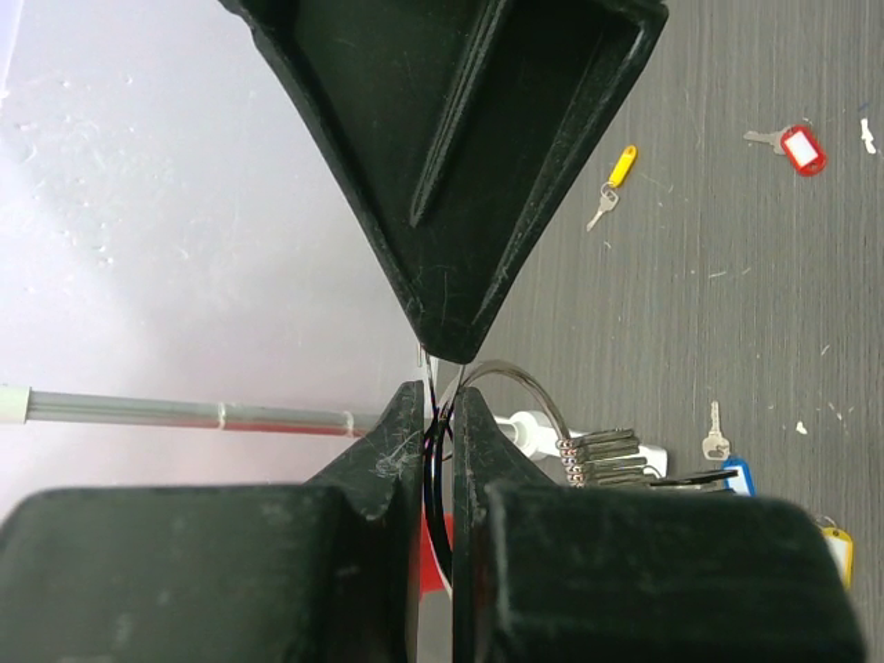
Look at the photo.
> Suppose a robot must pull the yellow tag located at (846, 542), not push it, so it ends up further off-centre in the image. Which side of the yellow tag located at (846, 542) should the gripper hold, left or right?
right
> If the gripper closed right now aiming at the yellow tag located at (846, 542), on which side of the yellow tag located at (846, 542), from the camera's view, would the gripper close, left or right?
left
